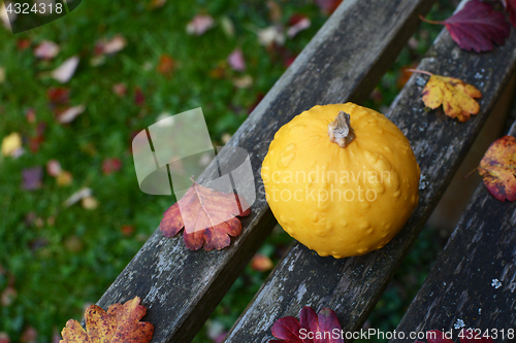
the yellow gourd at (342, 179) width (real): 10 cm
